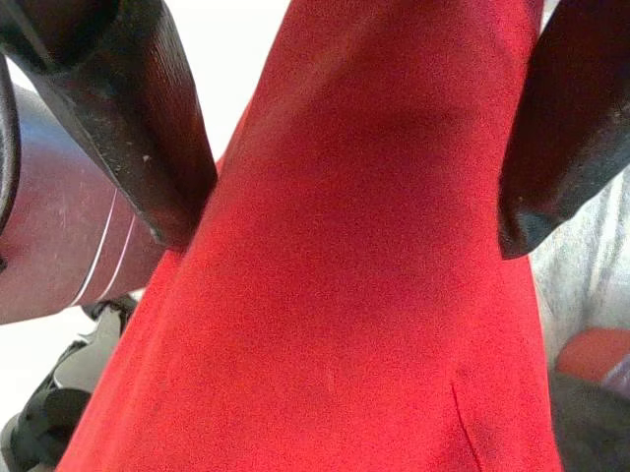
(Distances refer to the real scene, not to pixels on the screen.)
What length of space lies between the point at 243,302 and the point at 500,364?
0.196 ft

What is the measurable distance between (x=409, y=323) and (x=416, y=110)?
0.121 ft

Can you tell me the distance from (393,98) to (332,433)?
0.190ft

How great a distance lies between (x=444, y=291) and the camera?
0.065m

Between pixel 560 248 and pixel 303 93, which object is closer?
pixel 303 93

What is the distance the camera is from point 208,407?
62 mm

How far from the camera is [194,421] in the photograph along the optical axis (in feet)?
0.202

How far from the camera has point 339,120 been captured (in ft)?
0.225

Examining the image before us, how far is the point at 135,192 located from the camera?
0.066 metres

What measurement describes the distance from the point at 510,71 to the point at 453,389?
61mm

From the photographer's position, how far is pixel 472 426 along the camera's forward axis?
3.05 inches

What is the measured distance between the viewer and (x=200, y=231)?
0.074 m

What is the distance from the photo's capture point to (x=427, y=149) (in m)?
0.067

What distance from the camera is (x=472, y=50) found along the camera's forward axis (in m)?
0.071

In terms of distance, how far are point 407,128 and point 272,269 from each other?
0.034 metres

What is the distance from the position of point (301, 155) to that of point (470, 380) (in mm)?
55

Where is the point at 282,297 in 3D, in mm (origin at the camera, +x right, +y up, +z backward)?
(-6, -9, -61)

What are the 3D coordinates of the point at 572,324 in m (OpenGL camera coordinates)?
(0.501, -0.167, -0.758)

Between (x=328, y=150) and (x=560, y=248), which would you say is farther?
(x=560, y=248)

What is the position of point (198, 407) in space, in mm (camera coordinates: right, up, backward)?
(-19, -27, -62)
